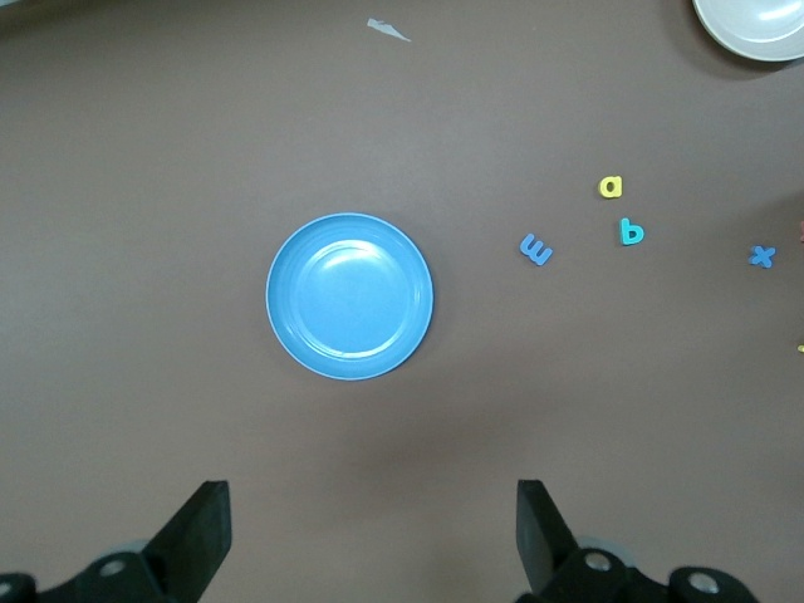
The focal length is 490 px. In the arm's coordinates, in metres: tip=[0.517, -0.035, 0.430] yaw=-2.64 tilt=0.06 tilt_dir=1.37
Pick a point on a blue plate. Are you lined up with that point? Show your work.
Blue plate: pixel (349, 283)
Where the gripper would land: (411, 311)
Gap right in the picture ≈ -0.075 m
Gap up in the picture ≈ 0.034 m
Picture right, in the arm's axes = (cos(yaw), sin(yaw)) = (cos(-2.64), sin(-2.64)) = (-0.877, -0.481)
Picture up, in the arm's axes = (-sin(yaw), cos(yaw)) = (0.481, -0.877)
Move = gap right × picture right + gap up × picture up = -0.075 × (-0.877, -0.481) + 0.034 × (0.481, -0.877) = (0.082, 0.006) m
Goal = tip + move = (0.517, -0.035) + (0.082, 0.006) = (0.599, -0.029) m
Distance to move = √(0.082² + 0.006²) = 0.082 m
Lined up (within 0.02 m)? 0.082 ≥ 0.02, so no
